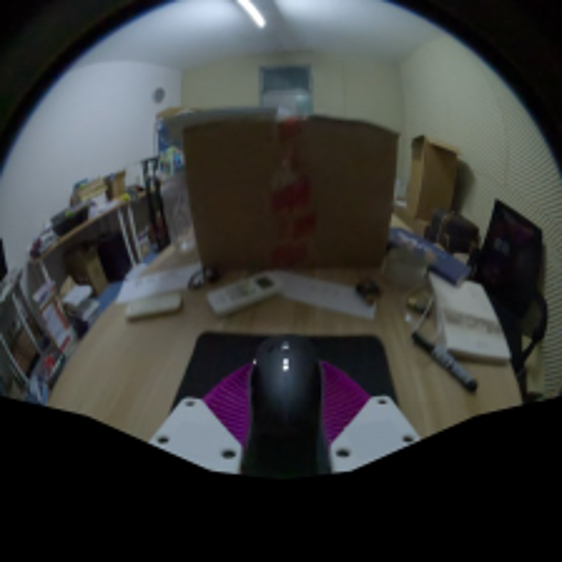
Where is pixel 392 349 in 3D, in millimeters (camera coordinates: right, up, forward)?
(158, -99, 272)

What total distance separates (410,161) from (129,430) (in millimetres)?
3831

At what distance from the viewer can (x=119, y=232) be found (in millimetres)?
1697

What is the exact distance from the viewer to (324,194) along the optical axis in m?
0.376

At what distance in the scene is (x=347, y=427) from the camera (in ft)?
0.246

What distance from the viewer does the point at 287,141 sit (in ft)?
1.060

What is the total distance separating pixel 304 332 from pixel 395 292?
20.9cm

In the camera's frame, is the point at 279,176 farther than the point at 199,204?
No

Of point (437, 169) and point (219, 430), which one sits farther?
point (437, 169)

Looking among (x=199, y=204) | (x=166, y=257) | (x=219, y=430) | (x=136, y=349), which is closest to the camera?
(x=219, y=430)

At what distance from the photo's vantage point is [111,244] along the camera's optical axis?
158.7 centimetres

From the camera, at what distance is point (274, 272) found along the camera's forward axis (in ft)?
1.501

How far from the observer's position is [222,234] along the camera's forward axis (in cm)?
42.1

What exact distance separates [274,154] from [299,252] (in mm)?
199

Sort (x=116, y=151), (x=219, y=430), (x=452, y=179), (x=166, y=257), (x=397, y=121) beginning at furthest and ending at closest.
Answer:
1. (x=397, y=121)
2. (x=116, y=151)
3. (x=452, y=179)
4. (x=166, y=257)
5. (x=219, y=430)

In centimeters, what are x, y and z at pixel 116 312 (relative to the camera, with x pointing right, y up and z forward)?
(-33.1, -6.4, 34.5)

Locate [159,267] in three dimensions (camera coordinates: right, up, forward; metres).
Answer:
(-0.309, 0.034, 0.495)

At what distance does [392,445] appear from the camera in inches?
2.22

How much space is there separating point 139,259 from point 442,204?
3.147m

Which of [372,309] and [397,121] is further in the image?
[397,121]

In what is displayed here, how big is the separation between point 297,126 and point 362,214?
208 mm

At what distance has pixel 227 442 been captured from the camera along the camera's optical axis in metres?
0.065

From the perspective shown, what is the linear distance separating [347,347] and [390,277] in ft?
0.727
